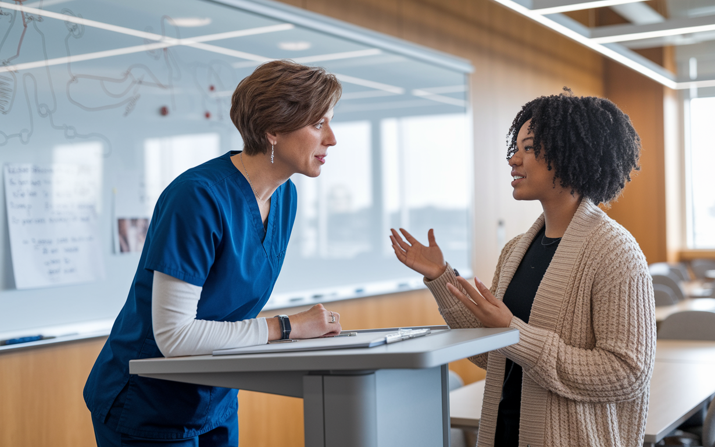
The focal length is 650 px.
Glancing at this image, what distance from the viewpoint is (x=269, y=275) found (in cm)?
145

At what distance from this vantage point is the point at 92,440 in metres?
2.63

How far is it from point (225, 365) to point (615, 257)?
0.89 metres

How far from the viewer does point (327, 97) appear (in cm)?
142

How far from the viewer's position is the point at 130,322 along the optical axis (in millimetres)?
1378

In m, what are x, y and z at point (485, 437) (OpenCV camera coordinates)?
(0.32, 0.53, 1.61)

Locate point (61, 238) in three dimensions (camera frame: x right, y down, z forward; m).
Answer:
(-1.11, 0.05, 2.46)

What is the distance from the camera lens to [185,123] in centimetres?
300

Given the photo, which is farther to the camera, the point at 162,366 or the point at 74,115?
the point at 74,115

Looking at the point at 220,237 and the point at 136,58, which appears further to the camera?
the point at 136,58

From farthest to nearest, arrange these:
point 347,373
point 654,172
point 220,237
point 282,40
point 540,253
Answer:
1. point 654,172
2. point 282,40
3. point 540,253
4. point 220,237
5. point 347,373

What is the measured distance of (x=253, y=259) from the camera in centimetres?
140

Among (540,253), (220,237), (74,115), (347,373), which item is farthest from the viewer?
(74,115)

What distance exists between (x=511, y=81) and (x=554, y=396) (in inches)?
193

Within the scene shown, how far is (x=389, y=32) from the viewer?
4.39m

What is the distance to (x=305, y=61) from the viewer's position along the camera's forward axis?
3.57 metres

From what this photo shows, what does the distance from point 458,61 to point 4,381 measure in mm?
3740

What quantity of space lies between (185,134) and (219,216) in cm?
182

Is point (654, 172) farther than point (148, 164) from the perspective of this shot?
Yes

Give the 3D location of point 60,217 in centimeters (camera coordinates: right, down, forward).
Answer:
(-111, -2, 246)

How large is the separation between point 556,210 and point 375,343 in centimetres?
84

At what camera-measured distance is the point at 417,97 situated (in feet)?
14.9

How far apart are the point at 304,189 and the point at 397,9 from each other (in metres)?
1.63
